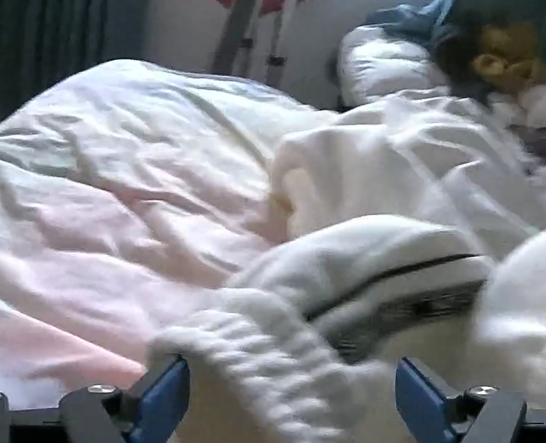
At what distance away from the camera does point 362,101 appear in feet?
3.937

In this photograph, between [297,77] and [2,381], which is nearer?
[2,381]

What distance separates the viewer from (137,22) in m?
1.693

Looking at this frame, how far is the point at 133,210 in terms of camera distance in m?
0.430

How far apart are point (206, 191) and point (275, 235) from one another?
76 mm

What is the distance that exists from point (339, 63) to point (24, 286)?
4.011 feet

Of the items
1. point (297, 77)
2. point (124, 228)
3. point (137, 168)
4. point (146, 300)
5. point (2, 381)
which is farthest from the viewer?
point (297, 77)

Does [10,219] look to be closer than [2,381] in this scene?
No

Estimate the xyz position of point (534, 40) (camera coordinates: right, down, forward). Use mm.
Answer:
(751, -534, 1305)

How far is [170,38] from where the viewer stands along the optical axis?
5.689ft

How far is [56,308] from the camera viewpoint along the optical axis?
304mm

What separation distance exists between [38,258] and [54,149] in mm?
162

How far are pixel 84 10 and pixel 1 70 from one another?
0.409 metres

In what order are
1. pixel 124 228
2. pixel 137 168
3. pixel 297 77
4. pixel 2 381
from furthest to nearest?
pixel 297 77
pixel 137 168
pixel 124 228
pixel 2 381

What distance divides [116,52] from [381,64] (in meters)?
0.957

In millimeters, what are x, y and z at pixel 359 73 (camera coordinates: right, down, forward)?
(214, -373, 1253)

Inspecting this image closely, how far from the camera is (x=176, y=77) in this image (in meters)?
0.682

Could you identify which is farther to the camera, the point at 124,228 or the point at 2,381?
the point at 124,228

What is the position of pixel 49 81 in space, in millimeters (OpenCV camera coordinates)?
(-818, -513, 1725)

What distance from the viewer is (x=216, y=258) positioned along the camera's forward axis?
1.262 ft

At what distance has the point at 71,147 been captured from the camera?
0.485m

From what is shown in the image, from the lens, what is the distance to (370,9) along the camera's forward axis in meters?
1.610

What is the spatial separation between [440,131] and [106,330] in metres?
0.325
